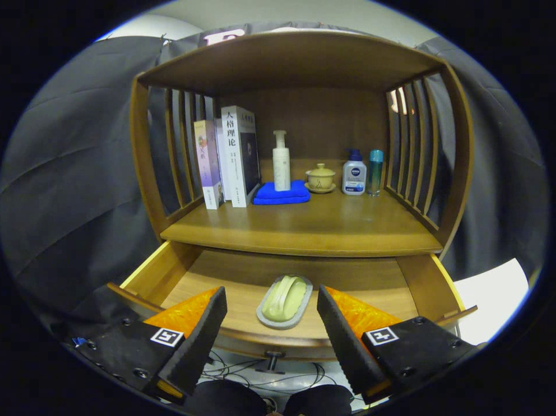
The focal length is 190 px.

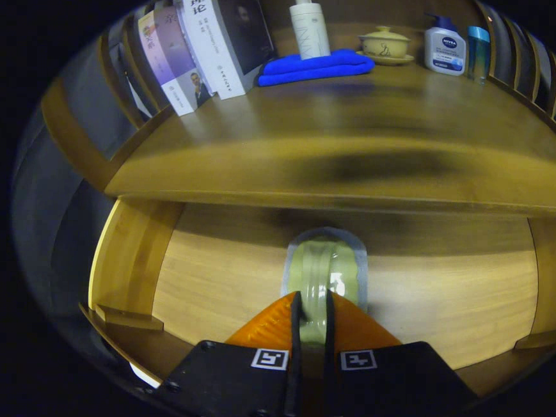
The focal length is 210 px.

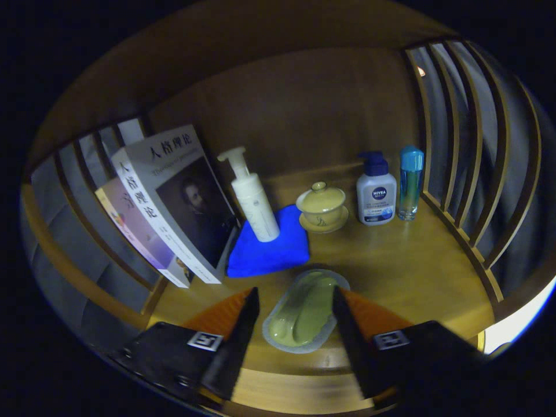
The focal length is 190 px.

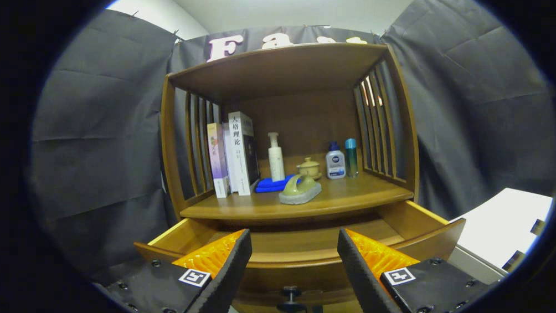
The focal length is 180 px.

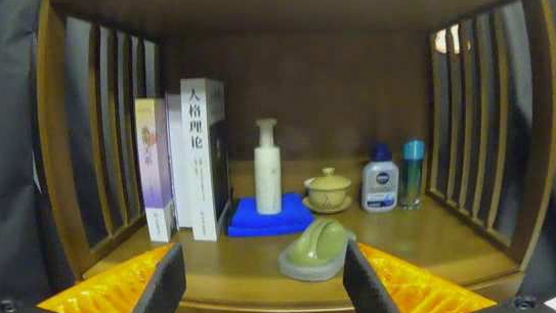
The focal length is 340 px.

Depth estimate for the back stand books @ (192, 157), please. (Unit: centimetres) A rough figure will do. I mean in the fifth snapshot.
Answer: 45 cm
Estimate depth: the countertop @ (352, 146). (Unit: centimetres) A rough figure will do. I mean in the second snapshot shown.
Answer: 11 cm
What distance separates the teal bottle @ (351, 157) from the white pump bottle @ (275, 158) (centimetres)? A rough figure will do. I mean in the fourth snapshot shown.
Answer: 25 cm
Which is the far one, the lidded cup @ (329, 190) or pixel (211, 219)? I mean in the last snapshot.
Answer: the lidded cup @ (329, 190)
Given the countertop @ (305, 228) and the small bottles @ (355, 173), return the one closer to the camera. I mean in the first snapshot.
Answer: the countertop
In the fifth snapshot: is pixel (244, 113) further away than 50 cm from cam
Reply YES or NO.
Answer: YES
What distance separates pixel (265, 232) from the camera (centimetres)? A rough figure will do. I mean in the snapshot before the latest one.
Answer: 45 cm
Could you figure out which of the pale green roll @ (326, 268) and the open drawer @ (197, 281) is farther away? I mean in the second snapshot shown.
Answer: the open drawer
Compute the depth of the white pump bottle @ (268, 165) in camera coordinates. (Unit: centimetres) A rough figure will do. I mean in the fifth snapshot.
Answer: 54 cm
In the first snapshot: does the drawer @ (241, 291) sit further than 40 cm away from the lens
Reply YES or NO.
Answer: NO
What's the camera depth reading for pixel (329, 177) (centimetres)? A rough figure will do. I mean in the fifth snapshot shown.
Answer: 58 cm
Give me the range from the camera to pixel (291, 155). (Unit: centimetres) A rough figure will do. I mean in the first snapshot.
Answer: 55 cm
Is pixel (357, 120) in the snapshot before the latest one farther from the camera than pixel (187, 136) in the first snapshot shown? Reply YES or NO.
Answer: YES
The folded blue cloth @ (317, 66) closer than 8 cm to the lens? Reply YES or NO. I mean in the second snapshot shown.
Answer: NO
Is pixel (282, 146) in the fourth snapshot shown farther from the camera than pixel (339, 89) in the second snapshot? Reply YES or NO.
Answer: YES
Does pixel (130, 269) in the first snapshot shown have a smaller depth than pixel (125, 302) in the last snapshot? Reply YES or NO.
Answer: NO
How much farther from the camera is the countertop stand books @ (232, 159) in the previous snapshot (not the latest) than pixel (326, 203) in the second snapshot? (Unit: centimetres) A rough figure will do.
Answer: 43 cm
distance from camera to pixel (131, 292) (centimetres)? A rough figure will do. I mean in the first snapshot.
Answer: 19 cm
